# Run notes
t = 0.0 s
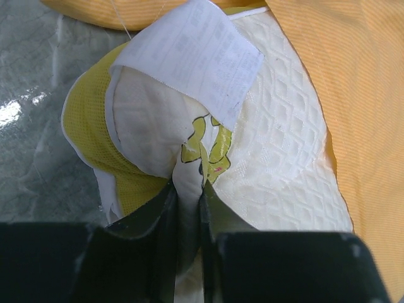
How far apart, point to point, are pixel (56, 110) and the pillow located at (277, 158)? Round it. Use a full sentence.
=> Pixel (56, 110) and the pillow located at (277, 158) are 16 centimetres apart.
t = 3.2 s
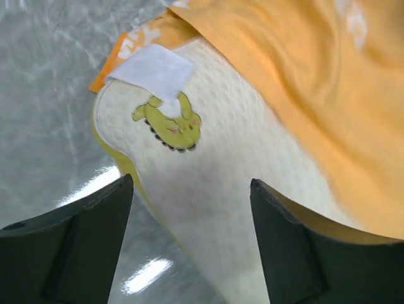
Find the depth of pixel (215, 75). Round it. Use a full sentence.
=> The range from the camera to pixel (215, 75) is 24 centimetres.
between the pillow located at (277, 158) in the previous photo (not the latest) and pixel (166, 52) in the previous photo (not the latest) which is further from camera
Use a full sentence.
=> Depth comparison of the pillow located at (277, 158) in the previous photo (not the latest) and pixel (166, 52) in the previous photo (not the latest): the farther is the pillow located at (277, 158) in the previous photo (not the latest).
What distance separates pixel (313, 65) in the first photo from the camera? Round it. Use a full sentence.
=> The camera sees pixel (313, 65) in the first photo at a depth of 21 centimetres.
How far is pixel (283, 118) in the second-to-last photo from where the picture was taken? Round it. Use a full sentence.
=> By my estimate, pixel (283, 118) in the second-to-last photo is 20 centimetres from the camera.
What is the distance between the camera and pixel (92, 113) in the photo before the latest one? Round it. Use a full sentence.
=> The camera sees pixel (92, 113) in the photo before the latest one at a depth of 12 centimetres.
